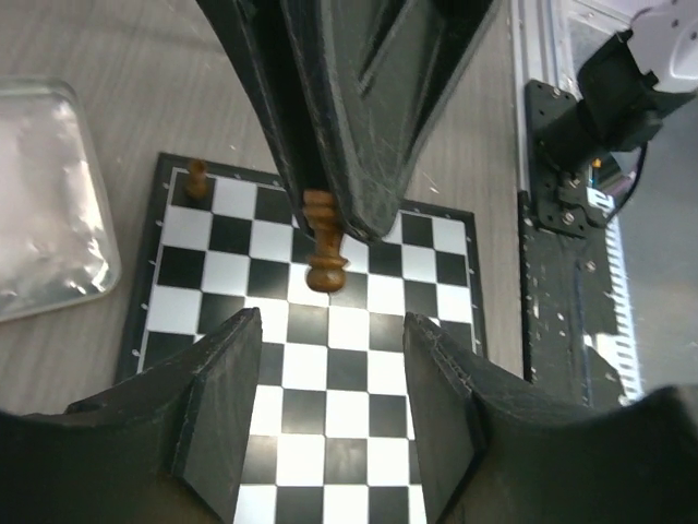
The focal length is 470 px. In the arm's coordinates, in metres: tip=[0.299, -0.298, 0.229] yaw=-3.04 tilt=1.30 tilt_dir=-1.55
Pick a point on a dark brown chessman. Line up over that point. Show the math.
Dark brown chessman: pixel (324, 273)
Spot straight below the gripper: (328, 321)
Gap right in the image: about -0.009 m
Gap up in the image: about 0.005 m
Image right, in the arm's axes = (cos(yaw), sin(yaw)) = (cos(-3.04), sin(-3.04)) = (-0.995, -0.101)
Image up, in the arm's axes = (-sin(yaw), cos(yaw)) = (0.101, -0.995)
Move = gap right * image right + gap up * image up = -0.009 * (-0.995, -0.101) + 0.005 * (0.101, -0.995) = (0.009, -0.004) m
New position = tip + move = (0.299, -0.298) + (0.009, -0.004) = (0.308, -0.302) m
Distance to move = sqrt(0.009^2 + (-0.004)^2) = 0.010 m
Lined up already (within 0.02 m)? 0.010 < 0.02, so yes
